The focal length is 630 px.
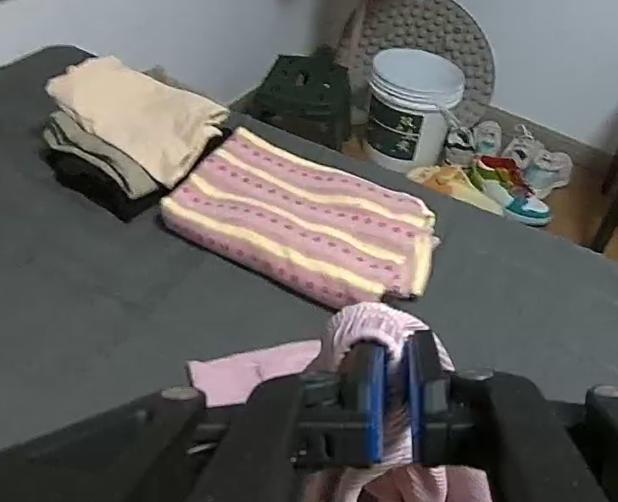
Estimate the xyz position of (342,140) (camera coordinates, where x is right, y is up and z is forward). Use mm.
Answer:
(90, 298, 1685)

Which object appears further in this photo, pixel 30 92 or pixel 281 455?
pixel 30 92

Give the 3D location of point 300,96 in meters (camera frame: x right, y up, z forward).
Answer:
(-0.025, 0.383, 1.541)

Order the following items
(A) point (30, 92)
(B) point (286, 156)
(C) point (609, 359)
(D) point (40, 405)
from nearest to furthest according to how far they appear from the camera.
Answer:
(D) point (40, 405) → (C) point (609, 359) → (B) point (286, 156) → (A) point (30, 92)

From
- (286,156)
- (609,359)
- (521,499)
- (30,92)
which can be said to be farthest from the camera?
(30,92)

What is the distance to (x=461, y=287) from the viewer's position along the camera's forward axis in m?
0.691

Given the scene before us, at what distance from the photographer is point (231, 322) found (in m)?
0.631

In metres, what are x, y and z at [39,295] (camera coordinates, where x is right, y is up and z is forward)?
(-0.288, -0.052, 0.626)

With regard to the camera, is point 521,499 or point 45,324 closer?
point 521,499

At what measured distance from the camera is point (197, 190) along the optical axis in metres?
0.723

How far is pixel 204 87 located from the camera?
1580 mm

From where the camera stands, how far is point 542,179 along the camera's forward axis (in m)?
1.664

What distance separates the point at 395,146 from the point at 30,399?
128.7cm

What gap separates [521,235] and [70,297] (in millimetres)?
544

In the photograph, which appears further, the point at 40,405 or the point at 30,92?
the point at 30,92

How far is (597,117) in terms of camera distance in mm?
1728

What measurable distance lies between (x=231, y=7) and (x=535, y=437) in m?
1.590

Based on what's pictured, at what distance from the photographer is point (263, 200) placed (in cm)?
71.5

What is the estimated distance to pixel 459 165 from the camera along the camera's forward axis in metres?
1.676

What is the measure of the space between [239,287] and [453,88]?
113.4 cm

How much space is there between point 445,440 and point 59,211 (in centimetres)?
71.4

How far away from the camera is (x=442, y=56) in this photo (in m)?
1.816

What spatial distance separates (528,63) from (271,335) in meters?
1.480
